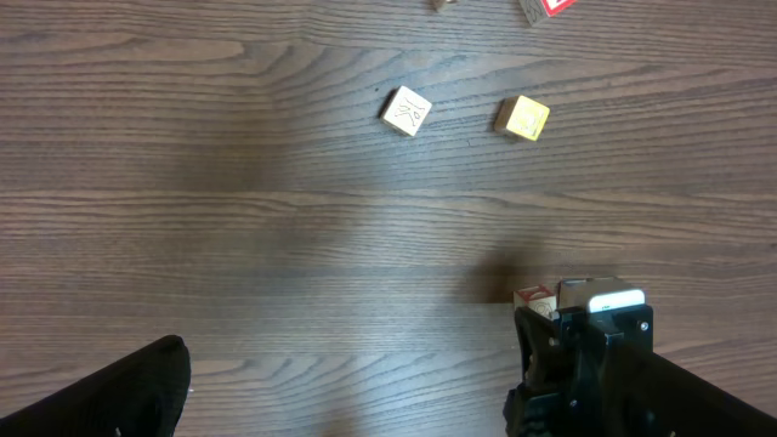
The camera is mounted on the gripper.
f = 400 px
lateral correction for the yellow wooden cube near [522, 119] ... Right.
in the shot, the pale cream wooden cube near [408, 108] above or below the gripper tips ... Above.
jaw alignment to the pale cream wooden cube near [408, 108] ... Right: 1.5 cm, then up: 1.3 cm.
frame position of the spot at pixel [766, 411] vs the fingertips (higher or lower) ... Lower.
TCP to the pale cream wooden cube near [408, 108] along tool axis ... 25.1 cm.
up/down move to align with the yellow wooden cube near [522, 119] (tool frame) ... Up: 0.3 cm.
